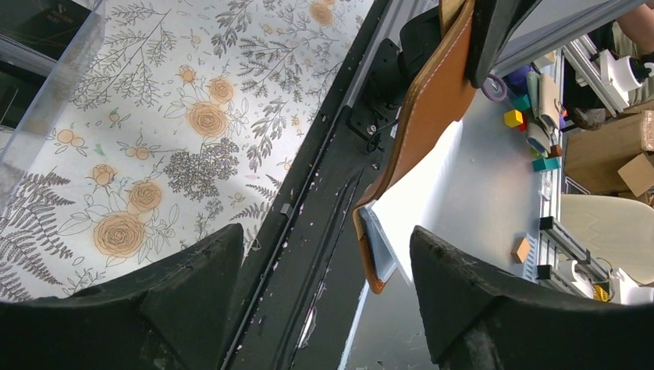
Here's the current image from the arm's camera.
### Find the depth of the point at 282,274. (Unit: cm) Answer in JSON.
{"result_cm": 37.2}

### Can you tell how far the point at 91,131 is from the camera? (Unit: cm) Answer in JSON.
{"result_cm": 30.8}

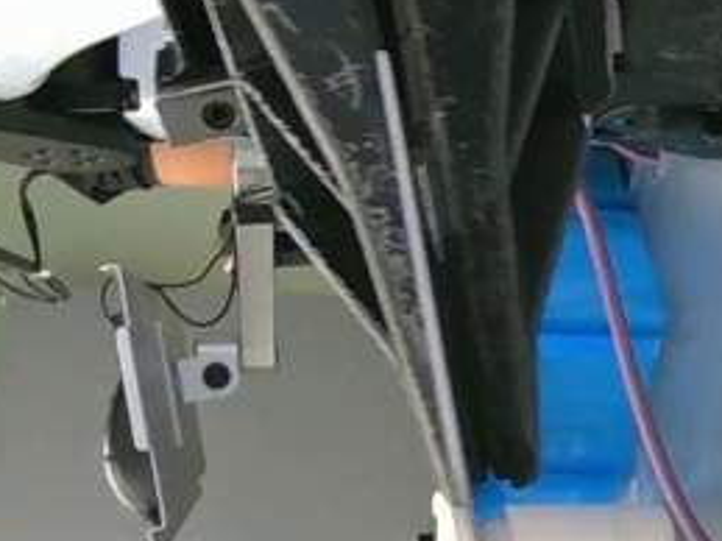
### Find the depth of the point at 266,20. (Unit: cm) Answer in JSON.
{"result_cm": 15.7}

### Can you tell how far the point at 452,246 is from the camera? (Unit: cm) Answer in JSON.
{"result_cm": 15.3}

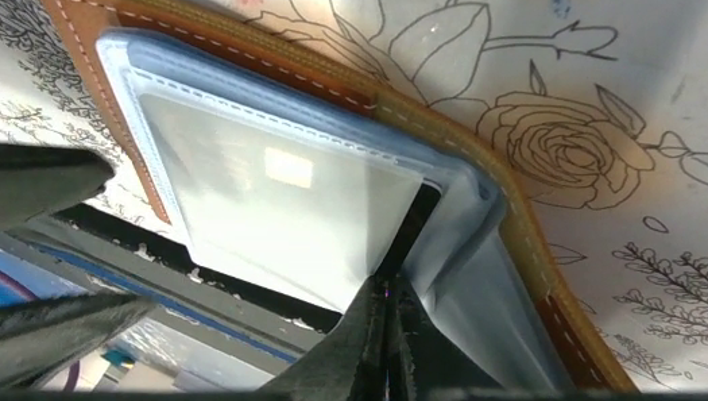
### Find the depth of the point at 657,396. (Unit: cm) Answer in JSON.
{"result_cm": 3.2}

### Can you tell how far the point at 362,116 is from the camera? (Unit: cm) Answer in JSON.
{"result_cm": 9.5}

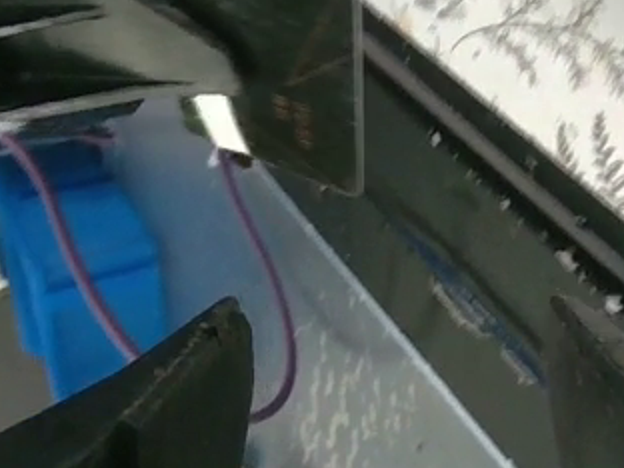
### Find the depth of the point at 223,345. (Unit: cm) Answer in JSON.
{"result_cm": 12.6}

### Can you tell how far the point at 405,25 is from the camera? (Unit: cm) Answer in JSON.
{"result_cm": 38.3}

